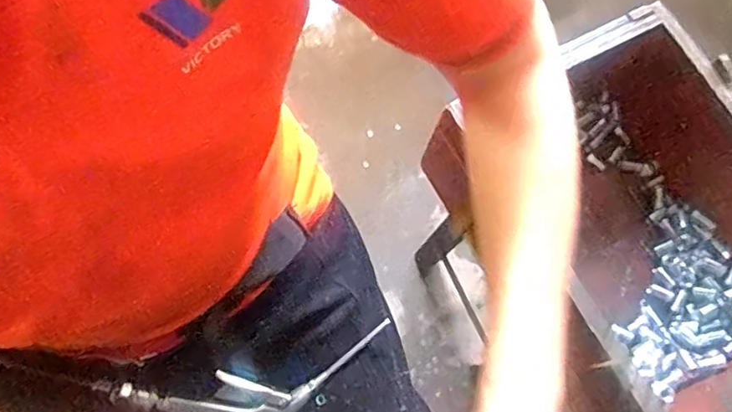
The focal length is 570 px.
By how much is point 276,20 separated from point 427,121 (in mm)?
844

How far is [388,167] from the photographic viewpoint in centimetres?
108.6

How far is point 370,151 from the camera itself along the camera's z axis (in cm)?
109.0

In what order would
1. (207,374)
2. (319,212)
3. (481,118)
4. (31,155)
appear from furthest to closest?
1. (319,212)
2. (207,374)
3. (481,118)
4. (31,155)

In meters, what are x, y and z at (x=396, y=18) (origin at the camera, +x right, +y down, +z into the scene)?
(0.015, -0.095, 0.290)

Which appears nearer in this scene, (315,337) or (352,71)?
(315,337)

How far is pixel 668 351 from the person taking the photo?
0.580 m

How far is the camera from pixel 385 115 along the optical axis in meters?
1.098

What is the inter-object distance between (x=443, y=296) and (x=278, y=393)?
1.861ft

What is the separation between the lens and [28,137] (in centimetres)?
20.2

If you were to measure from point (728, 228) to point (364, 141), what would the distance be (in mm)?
642

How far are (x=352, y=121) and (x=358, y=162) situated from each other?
8.3 centimetres

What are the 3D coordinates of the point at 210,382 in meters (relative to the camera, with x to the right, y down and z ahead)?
(-0.136, 0.154, 0.486)

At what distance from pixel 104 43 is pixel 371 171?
0.891 metres

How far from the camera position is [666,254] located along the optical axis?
2.069 ft

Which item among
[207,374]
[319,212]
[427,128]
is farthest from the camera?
[427,128]

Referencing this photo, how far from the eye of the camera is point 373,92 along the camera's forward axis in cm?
110.4

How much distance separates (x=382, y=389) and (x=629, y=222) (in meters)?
0.351

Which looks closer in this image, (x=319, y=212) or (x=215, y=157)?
(x=215, y=157)

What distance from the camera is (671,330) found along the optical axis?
592mm

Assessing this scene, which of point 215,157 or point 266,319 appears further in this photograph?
point 266,319

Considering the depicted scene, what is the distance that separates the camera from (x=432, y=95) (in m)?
1.078

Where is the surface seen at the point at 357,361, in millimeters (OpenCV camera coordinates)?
(-8, 141, 509)
